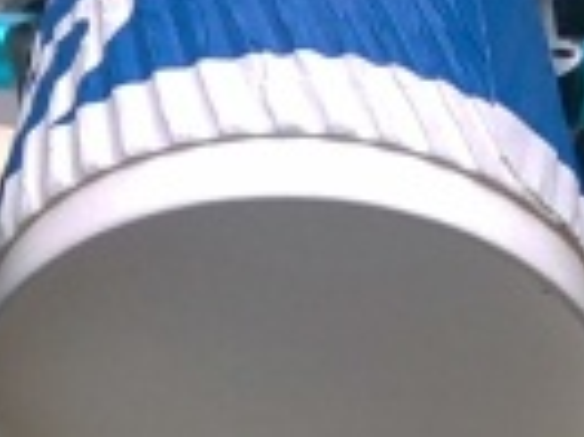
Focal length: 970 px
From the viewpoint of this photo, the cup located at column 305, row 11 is 0.090 m away.
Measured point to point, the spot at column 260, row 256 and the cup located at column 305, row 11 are 0.025 m apart.
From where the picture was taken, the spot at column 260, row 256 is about 0.078 m away.
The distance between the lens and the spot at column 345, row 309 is 0.081 m.
